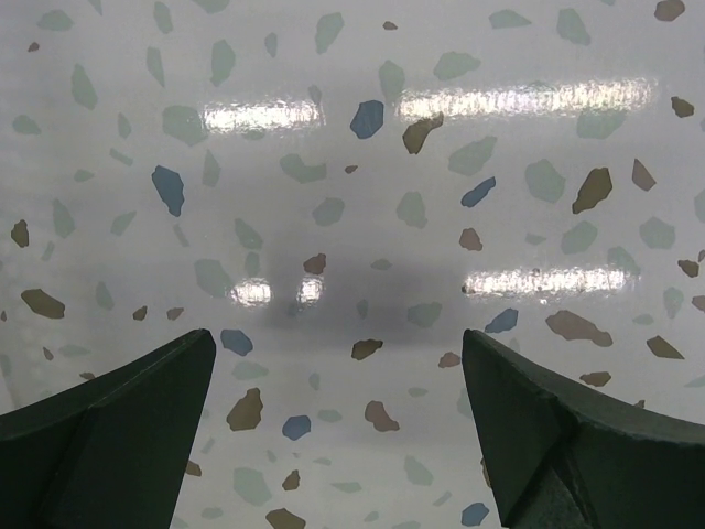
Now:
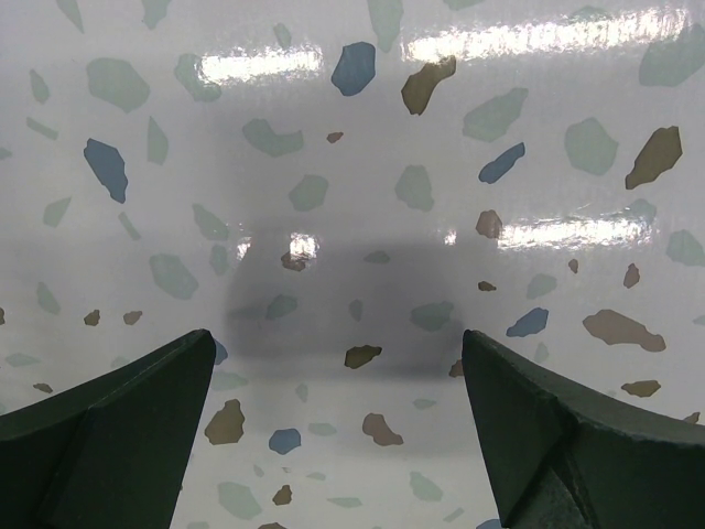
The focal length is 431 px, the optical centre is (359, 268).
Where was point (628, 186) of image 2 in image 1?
[574, 211]
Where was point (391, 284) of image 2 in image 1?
[392, 287]
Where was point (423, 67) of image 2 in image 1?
[419, 120]
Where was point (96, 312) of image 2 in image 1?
[144, 308]
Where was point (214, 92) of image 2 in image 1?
[259, 132]
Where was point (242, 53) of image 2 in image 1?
[284, 105]
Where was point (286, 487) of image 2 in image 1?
[295, 472]
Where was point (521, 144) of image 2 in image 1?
[493, 178]
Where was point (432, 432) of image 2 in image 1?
[424, 418]
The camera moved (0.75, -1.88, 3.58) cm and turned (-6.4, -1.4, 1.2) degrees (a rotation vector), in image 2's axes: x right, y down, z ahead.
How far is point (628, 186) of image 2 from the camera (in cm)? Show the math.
In image 1: (574, 211)
Lens distortion: small
Corrected for the turn = (574, 211) rotated by (6.4, 1.4, -1.2) degrees = (590, 155)
Disparity in x = 590 − 628 = -38 px
Pixels from centre = 590 − 359 = 231 px
Depth = (focal length × move right − pixels from centre × move ahead) / disparity = (431 × 0.75 − 231 × 3.58) / (-38) = (323.25 − 826.98) / (-38) = -503.73 / (-38) = 13.3 cm
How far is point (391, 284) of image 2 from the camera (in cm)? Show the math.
In image 1: (392, 287)
Lens distortion: small
Corrected for the turn = (392, 287) rotated by (6.4, 1.4, -1.2) degrees = (403, 238)
Disparity in y = 238 − 284 = -46 px
Pixels from centre = 238 − 268 = -30 px
Depth = (focal length × move down − pixels from centre × move ahead) / disparity = (431 × (-1.88) − (-30) × 3.58) / (-46) = (-810.28 − (-107.4)) / (-46) = -702.88 / (-46) = 15.3 cm
